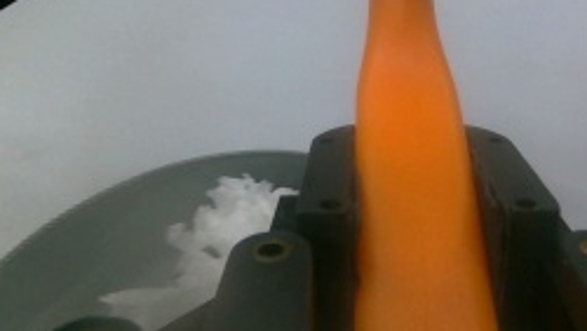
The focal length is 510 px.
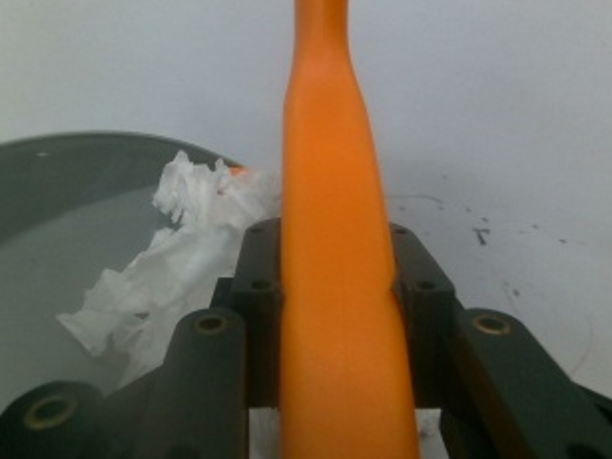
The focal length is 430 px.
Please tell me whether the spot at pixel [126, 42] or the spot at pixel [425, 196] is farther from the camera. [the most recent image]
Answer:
the spot at pixel [126, 42]
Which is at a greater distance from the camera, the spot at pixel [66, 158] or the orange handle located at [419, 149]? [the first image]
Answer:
The spot at pixel [66, 158] is further.
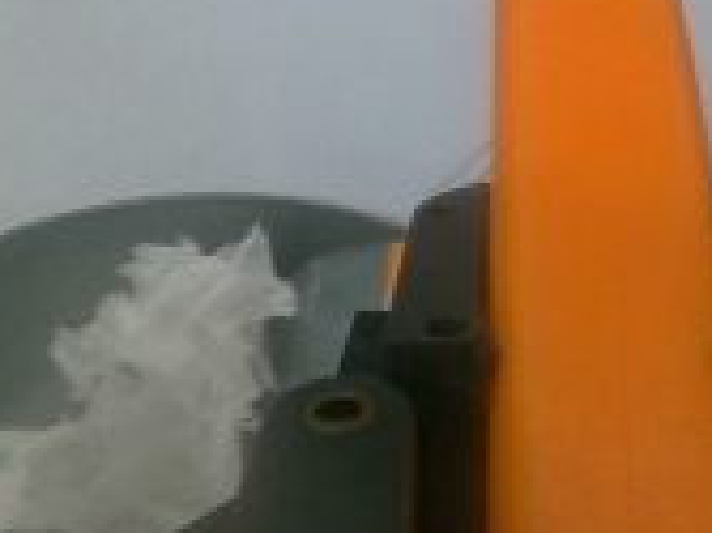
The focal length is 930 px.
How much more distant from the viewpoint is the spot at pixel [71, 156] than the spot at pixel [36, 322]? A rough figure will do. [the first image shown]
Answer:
That's about 9 centimeters.
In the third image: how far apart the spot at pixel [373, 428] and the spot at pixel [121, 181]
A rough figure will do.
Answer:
About 21 centimeters, straight-line.
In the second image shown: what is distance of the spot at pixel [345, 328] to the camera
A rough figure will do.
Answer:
Its depth is about 8 centimeters.
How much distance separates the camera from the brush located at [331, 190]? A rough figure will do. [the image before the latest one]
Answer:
About 10 centimeters from the camera.
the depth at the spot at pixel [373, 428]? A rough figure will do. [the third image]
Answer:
Its depth is about 7 centimeters.
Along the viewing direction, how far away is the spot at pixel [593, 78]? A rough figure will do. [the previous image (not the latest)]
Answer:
Close to 22 centimeters.
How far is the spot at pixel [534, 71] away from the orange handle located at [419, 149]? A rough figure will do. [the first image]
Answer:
My estimate is 17 centimeters.
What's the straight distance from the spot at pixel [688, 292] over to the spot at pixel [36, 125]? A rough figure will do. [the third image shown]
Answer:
I get 25 centimeters.
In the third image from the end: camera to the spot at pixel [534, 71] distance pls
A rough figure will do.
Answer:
The camera is 23 centimeters from the spot at pixel [534, 71].
